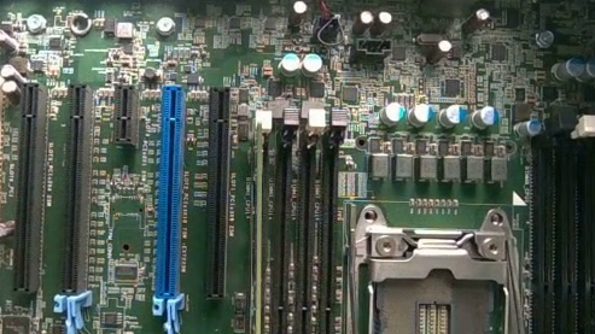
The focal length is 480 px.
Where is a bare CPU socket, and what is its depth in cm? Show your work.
Position in the image: (431, 322)
Edge pixels: (368, 327), (519, 323)
Size in pixels = sqrt((519 - 368)**2 + (327 - 323)**2) = 151 px
Physical size ~ 6.7 cm
Distance = focal length * physical size / size in pixels = 480 * 6.7 / 151 = 21.3 cm
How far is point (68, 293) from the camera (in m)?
0.202
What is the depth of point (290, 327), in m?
0.208
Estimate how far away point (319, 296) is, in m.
0.209
